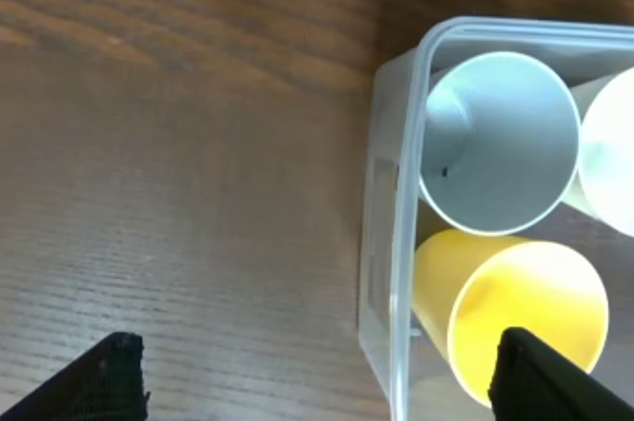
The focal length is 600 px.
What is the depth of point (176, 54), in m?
0.312
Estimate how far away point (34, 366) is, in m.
0.309
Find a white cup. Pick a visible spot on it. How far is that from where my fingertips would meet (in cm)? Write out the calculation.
Where the fingertips would meet: pixel (301, 359), depth ≈ 9.5 cm
White cup: pixel (499, 154), depth ≈ 31.1 cm
Forward = object depth - fingertip depth = 31.1 - 9.5 = 21.6 cm
Right of the fingertips ≈ 10.1 cm
Down from the fingertips ≈ -3.0 cm
Straight-line distance = sqrt(forward^2 + right^2 + down^2) = sqrt(21.6^2 + 10.1^2 + (-3.0)^2) = 24.0 cm
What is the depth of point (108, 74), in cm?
30.6
